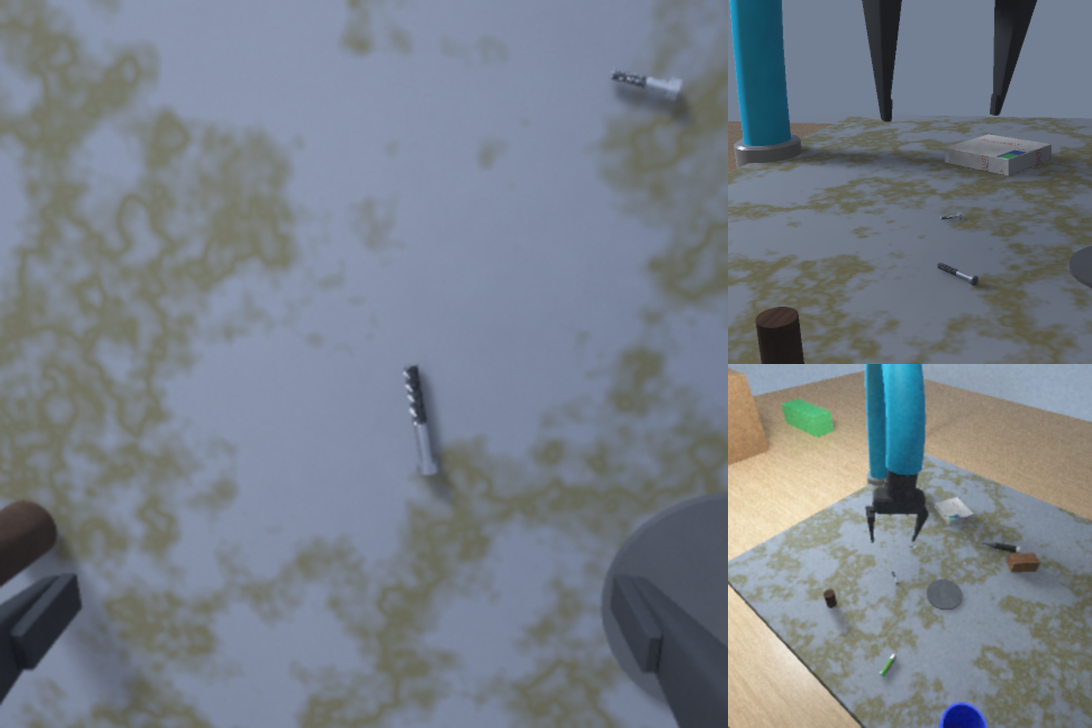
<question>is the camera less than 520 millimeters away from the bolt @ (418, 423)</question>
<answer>yes</answer>
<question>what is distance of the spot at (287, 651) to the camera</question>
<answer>I'd estimate 247 millimeters.</answer>
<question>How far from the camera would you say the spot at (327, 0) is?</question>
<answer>That's 198 millimeters.</answer>
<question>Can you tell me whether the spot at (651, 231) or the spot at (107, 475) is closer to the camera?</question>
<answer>The spot at (651, 231) is nearer.</answer>
